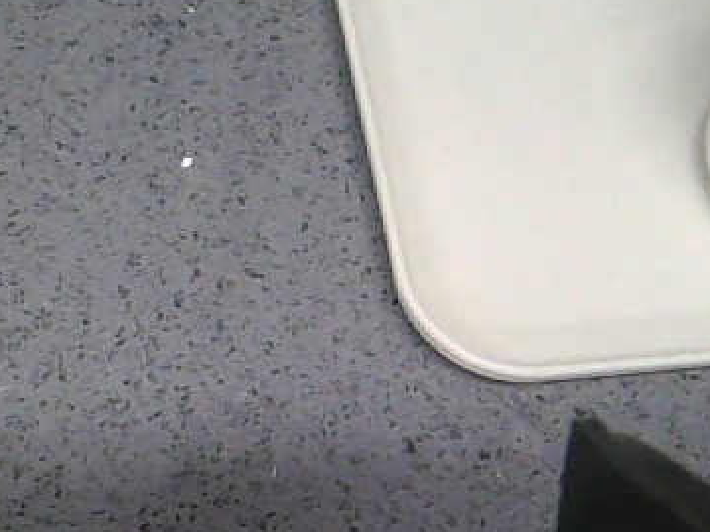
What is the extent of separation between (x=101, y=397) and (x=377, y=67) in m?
0.14

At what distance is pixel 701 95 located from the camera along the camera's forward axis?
33.8 centimetres

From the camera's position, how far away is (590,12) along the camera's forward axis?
13.68 inches

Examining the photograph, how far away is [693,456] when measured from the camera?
27.7cm

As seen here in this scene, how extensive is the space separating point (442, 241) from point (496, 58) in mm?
76

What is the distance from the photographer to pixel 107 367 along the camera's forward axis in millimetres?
257

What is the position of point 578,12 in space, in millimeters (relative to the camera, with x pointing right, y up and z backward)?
(77, 88, -347)

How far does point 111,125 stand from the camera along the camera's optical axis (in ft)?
0.96

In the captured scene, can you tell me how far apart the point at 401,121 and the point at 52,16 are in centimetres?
11.8

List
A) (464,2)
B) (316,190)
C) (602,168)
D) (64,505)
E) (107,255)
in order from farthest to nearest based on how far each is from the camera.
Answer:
(464,2), (602,168), (316,190), (107,255), (64,505)

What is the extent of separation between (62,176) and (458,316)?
0.405ft

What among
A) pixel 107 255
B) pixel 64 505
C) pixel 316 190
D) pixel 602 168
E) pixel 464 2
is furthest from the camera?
pixel 464 2

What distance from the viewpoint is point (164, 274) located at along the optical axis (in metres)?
0.27

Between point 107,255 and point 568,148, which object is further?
point 568,148

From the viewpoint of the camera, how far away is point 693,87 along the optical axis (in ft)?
1.11

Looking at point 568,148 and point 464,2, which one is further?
point 464,2

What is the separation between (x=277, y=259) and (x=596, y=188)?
0.10 meters

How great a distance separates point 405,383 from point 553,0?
0.515ft

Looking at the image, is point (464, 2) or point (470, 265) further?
point (464, 2)

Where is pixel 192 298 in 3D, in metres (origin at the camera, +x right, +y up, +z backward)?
(-0.046, -0.009, -0.271)

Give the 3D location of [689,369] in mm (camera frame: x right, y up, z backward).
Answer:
(96, -30, -289)

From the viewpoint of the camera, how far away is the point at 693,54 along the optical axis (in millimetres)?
347

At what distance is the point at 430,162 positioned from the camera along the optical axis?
0.31m
